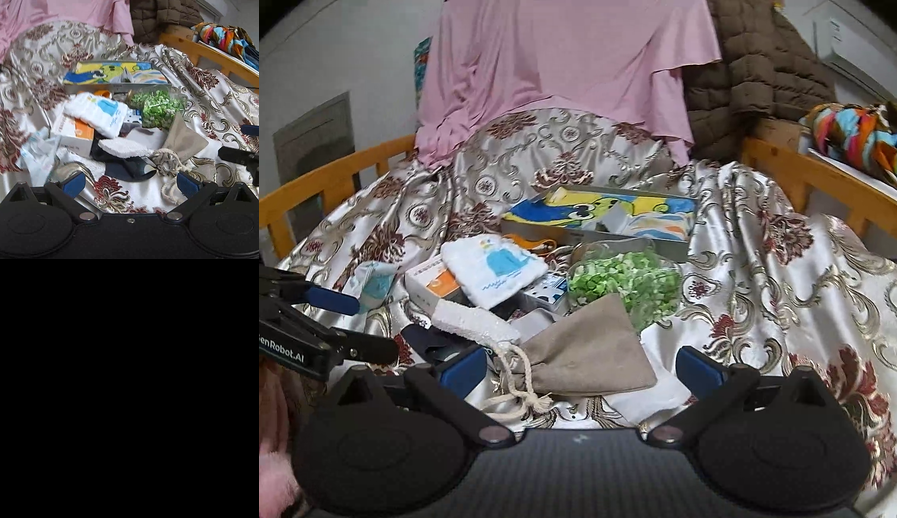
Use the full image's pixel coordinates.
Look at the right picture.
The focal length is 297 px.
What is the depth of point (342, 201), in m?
0.55
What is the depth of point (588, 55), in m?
0.93
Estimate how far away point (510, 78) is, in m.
1.00
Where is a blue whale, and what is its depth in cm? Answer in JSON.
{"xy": [497, 268], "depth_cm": 35.7}
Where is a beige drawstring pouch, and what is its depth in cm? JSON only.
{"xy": [590, 346], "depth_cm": 27.4}
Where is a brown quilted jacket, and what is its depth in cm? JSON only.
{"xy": [758, 72], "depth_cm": 53.2}
